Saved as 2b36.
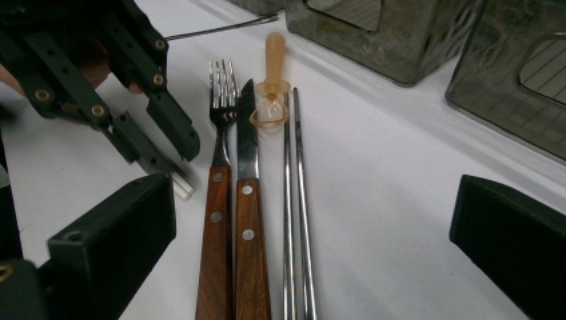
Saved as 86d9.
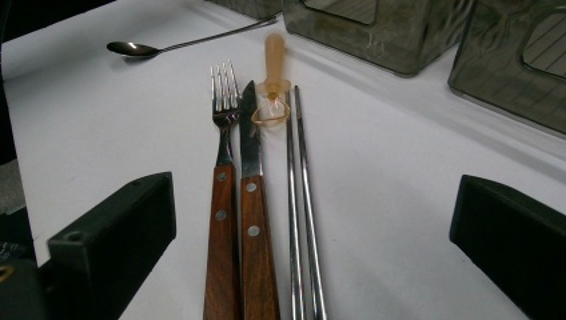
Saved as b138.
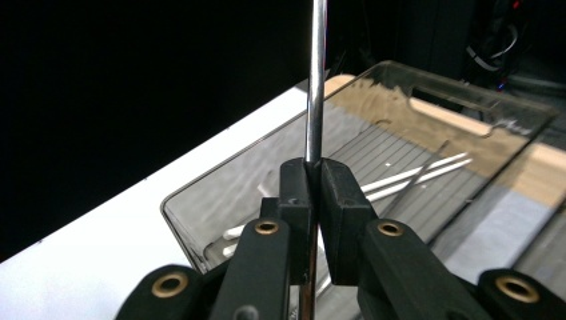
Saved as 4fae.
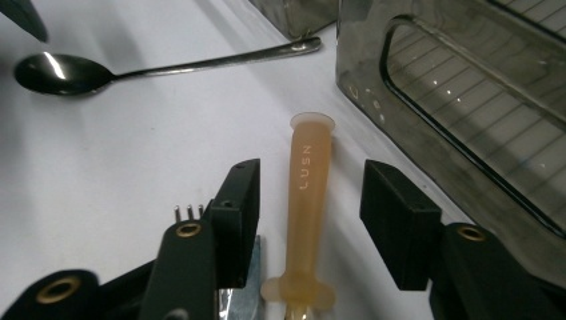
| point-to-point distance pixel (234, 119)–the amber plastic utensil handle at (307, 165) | 0.06 m |
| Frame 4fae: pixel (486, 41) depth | 0.07 m |
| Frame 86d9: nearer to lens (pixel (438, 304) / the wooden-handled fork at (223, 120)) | Pixel (438, 304) |
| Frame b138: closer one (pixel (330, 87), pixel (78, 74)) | Pixel (78, 74) |
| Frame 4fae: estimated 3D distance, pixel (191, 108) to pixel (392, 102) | 0.11 m |
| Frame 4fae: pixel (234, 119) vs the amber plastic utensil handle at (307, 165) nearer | The amber plastic utensil handle at (307, 165) |
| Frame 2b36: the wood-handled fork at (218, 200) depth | 0.16 m |
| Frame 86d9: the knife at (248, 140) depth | 0.19 m |
